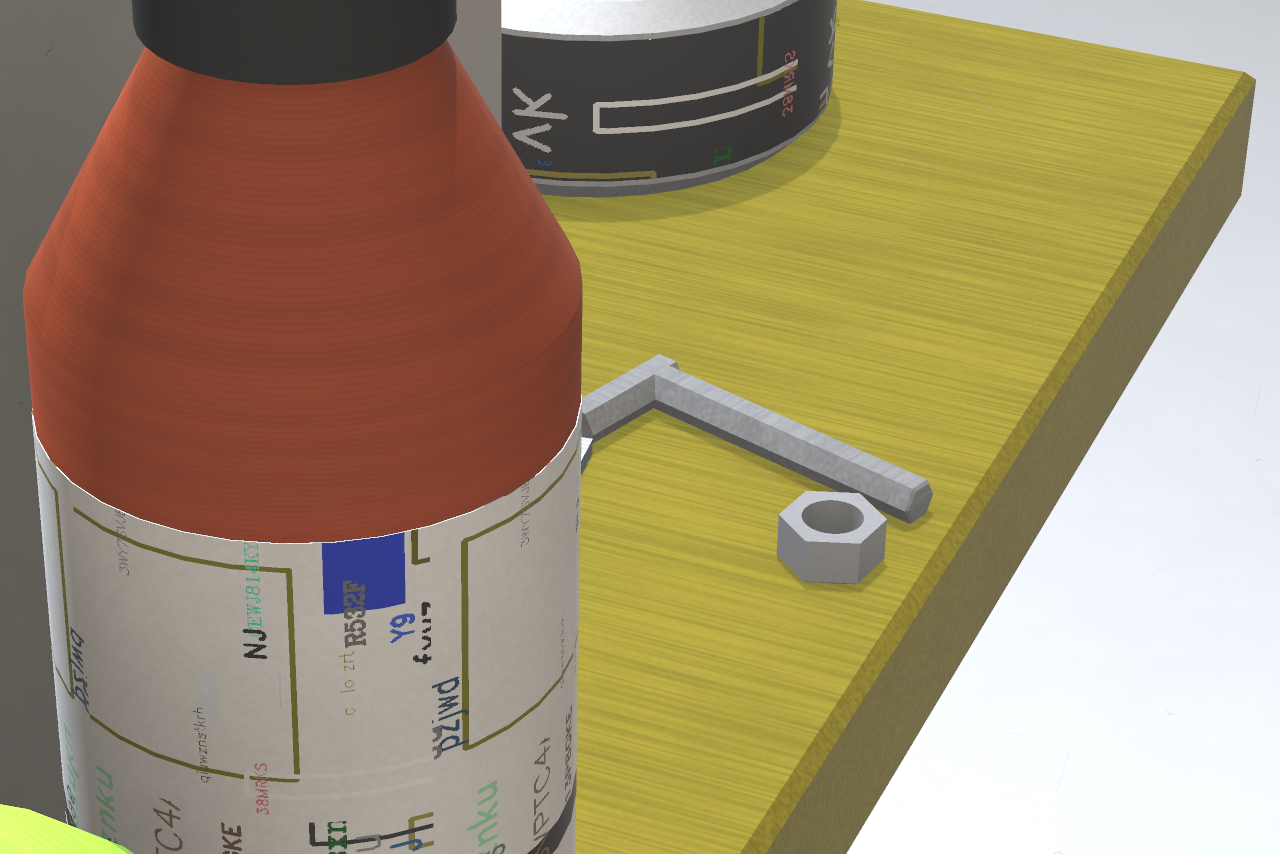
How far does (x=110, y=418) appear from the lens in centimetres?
30.5

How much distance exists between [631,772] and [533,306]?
115mm

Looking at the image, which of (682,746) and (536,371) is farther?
(682,746)

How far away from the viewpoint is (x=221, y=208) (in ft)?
0.981

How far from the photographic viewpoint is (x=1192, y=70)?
595 mm

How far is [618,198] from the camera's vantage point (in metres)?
0.547

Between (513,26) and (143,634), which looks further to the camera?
(513,26)

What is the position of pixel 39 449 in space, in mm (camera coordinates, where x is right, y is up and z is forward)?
(-58, -2, 321)

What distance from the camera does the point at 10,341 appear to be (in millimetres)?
341

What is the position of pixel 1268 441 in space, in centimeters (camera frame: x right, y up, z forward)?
(31.5, -0.7, 166.1)

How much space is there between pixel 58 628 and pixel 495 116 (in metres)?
0.116

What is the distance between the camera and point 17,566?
35.3cm

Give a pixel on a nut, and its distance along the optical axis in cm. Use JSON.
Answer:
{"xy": [831, 537], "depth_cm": 44.7}

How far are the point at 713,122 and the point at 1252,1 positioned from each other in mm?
1651

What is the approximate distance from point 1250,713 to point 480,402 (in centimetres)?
119.6

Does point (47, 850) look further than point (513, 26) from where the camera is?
No

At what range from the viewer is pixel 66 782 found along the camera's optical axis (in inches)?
13.48

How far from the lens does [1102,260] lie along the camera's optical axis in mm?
532
